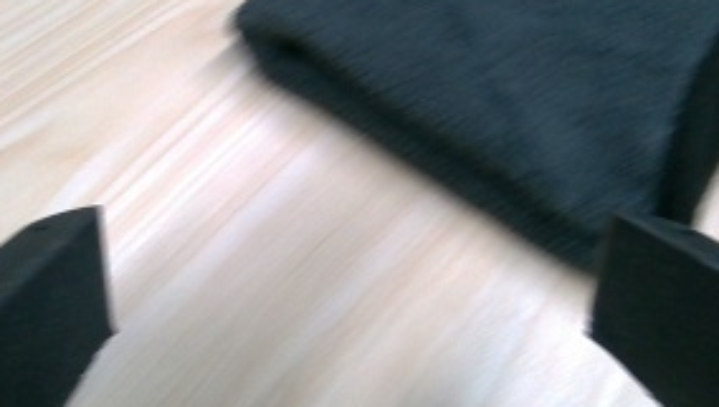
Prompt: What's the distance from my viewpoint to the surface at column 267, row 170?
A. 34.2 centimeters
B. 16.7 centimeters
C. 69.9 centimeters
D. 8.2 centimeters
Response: B

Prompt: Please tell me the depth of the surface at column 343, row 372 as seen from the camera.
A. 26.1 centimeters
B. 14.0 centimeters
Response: B

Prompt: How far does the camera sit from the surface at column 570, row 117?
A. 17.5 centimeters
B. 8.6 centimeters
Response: A

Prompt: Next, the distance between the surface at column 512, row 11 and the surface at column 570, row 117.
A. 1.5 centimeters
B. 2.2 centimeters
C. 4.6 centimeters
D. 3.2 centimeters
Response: C

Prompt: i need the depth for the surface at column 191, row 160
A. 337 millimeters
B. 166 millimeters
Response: B

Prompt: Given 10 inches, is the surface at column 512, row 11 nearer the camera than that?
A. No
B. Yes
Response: B

